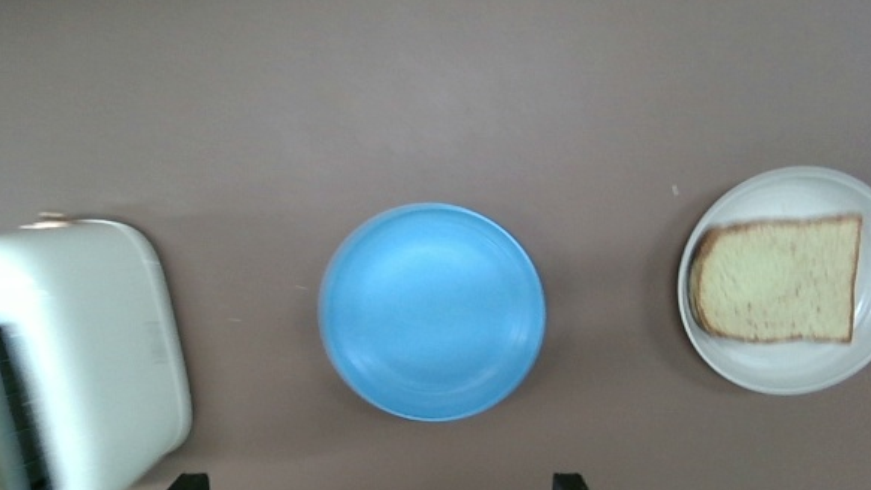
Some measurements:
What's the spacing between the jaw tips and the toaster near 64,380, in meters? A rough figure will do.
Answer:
The gap is 0.34 meters.
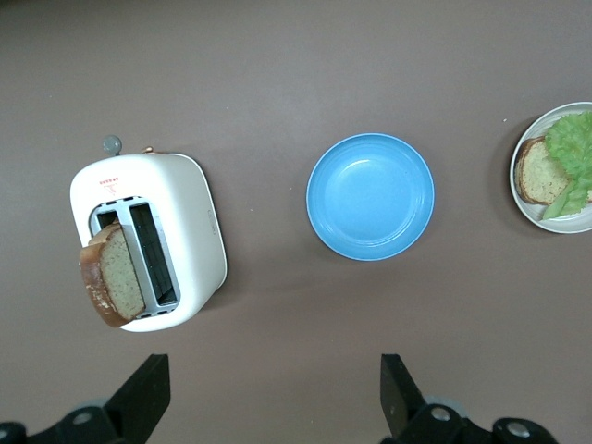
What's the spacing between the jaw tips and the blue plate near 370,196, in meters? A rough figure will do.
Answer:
The gap is 0.44 meters.
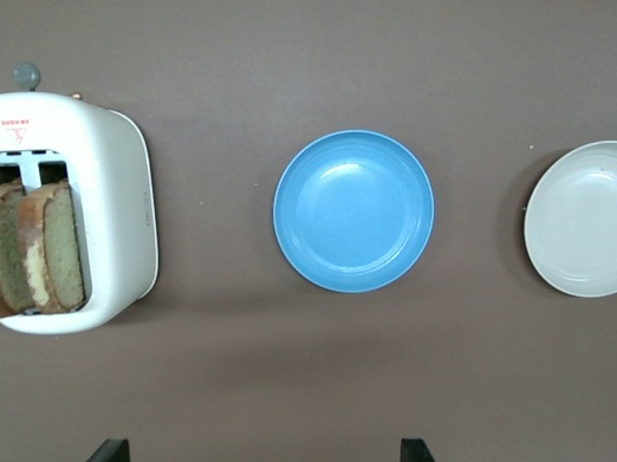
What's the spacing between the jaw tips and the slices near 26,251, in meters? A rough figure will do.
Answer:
The gap is 0.28 meters.
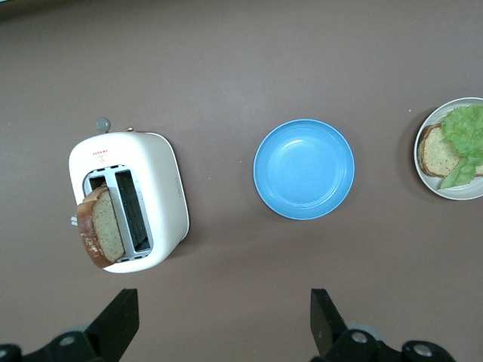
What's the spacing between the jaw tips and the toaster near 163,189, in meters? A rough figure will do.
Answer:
The gap is 0.34 meters.
